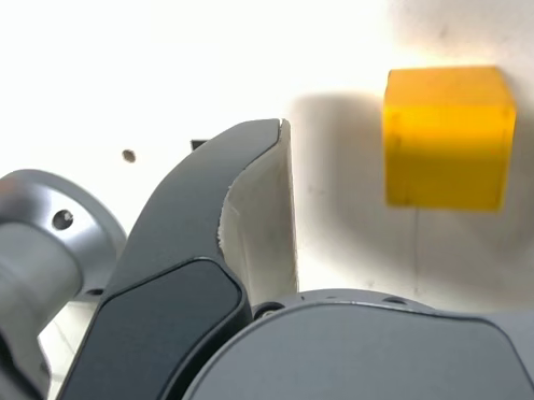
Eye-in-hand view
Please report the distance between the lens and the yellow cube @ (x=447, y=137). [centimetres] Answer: 13.9 cm from the camera.
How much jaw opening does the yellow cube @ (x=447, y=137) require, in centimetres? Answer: My estimate is 4.1 cm.
